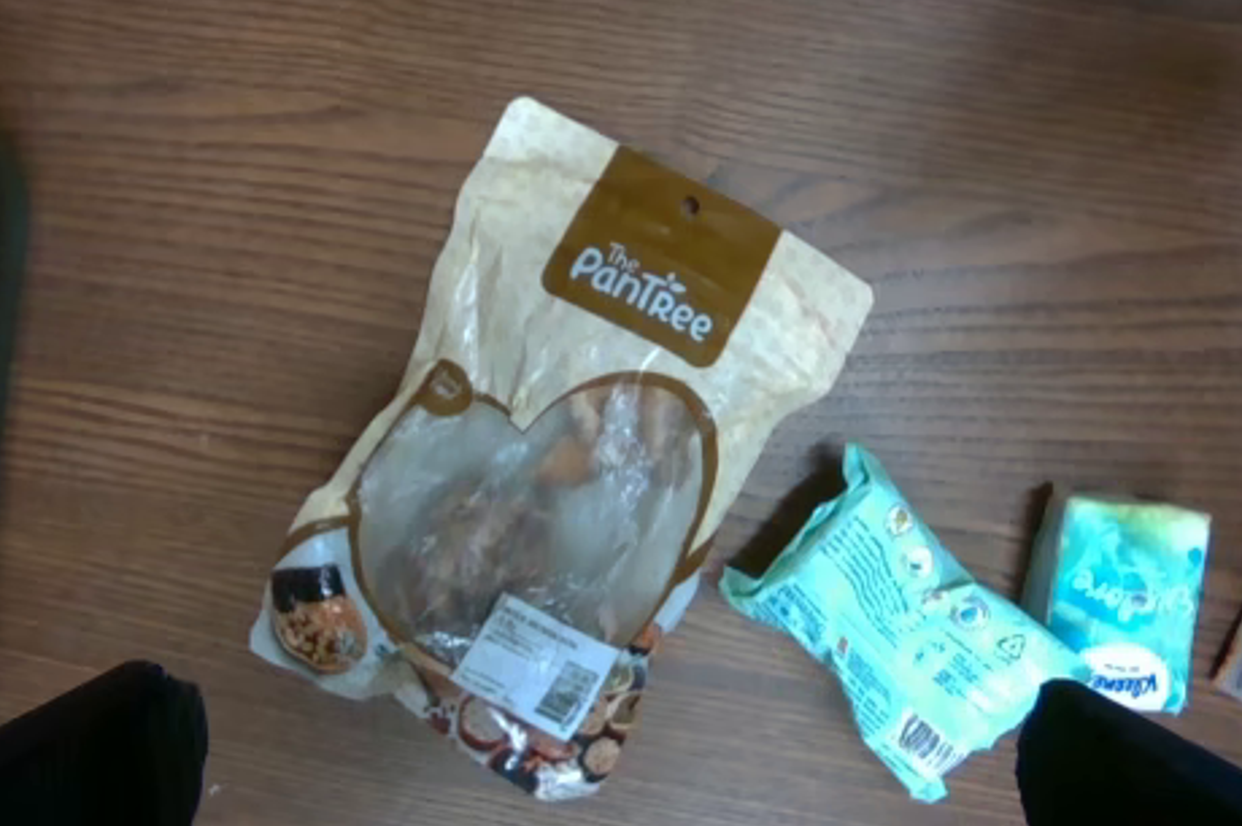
For someone behind the camera facing the same way, is the teal packet @ 938,651 on their right-hand side?
=> Yes
Sharing only one half of the picture, left or right, which half would mostly leave out the teal packet @ 938,651?
=> Left
